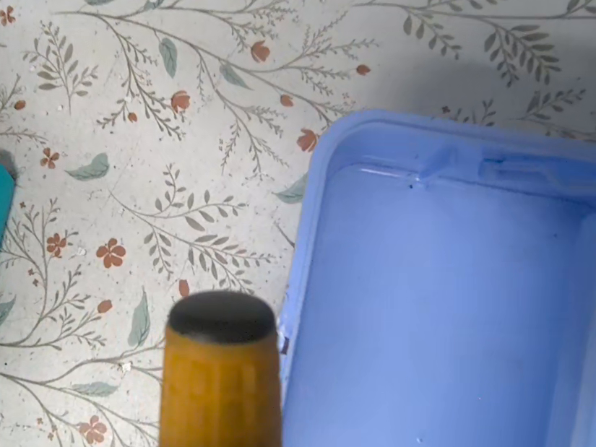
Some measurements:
- From the camera, how far is the yellow-handled screwdriver at 219,373?
- around 7.7cm
- Please tell me the depth of point 412,40 as seen from the camera.
- around 27.5cm
- what is distance of point 501,106 to the camera
- around 27.3cm
- For this image, determine the depth of point 412,221.
- around 26.9cm
